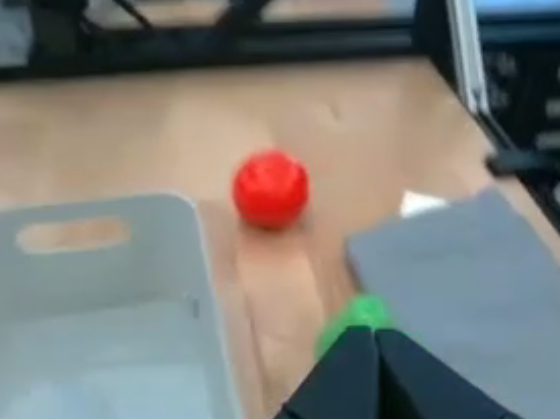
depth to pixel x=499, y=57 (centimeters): 69.3
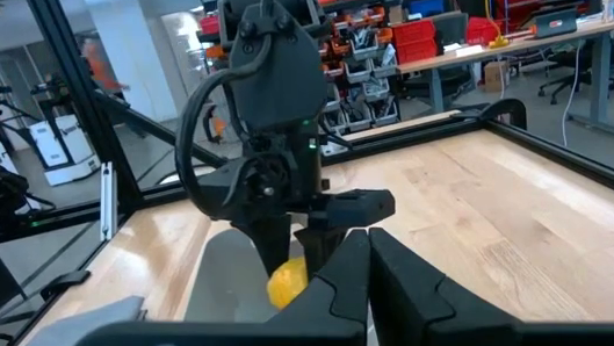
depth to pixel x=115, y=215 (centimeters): 68.0
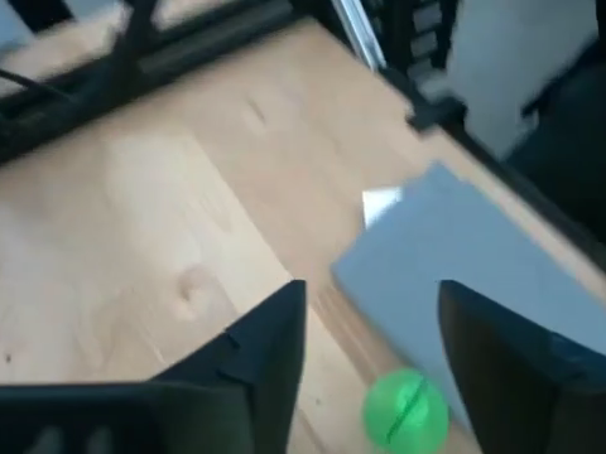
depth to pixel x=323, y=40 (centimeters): 43.7
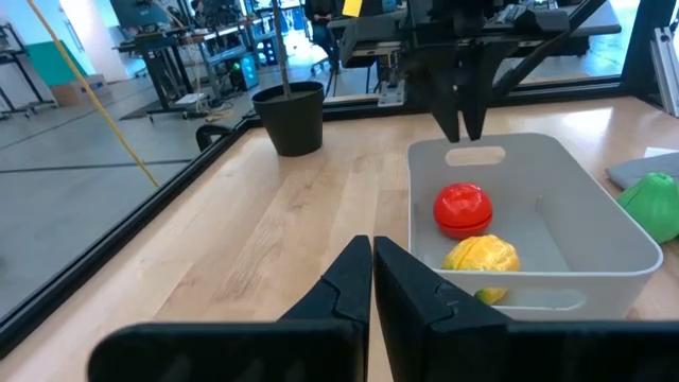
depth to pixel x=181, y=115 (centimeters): 415.8
